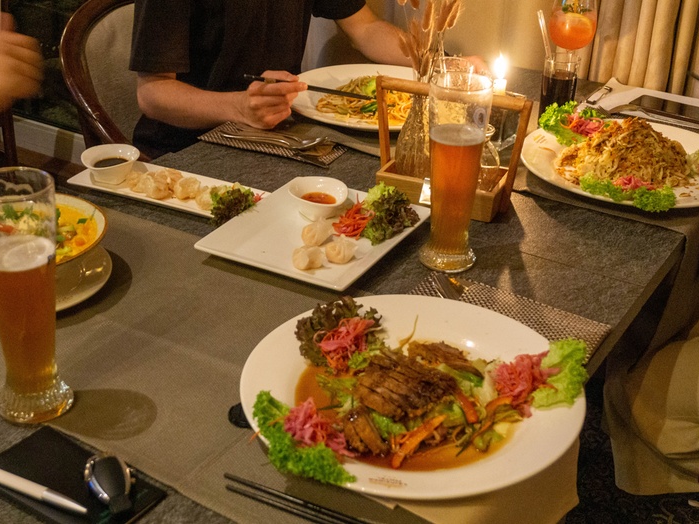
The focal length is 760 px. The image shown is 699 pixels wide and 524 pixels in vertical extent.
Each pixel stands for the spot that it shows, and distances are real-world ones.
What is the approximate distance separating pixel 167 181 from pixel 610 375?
1.19 metres

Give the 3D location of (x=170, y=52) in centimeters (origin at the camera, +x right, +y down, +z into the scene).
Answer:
(-53, -62, 222)

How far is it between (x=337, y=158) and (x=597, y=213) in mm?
630

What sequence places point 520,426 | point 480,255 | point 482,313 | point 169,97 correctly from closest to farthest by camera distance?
1. point 520,426
2. point 482,313
3. point 480,255
4. point 169,97

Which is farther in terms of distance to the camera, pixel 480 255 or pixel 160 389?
pixel 480 255

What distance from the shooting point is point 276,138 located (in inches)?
75.1

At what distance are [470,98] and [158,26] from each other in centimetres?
124

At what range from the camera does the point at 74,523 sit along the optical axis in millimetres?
839

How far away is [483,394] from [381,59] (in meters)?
1.95

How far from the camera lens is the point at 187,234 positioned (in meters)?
1.50

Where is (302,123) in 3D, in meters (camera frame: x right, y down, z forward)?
(-0.13, -0.38, 2.07)

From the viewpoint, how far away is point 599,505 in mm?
2172

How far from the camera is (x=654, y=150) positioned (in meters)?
1.71

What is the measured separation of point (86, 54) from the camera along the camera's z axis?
2361mm

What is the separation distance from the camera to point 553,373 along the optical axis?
100 cm

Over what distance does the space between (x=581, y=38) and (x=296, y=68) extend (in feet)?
3.28

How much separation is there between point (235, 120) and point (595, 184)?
3.16 ft

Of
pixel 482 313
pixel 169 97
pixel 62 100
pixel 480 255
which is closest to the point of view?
pixel 482 313

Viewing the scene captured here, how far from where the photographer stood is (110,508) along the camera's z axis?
0.85 meters

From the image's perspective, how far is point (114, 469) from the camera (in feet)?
2.90

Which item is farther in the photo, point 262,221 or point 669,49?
point 669,49

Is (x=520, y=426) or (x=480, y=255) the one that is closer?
(x=520, y=426)

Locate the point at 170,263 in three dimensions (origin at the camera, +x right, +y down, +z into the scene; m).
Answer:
(-0.33, 0.00, 1.40)
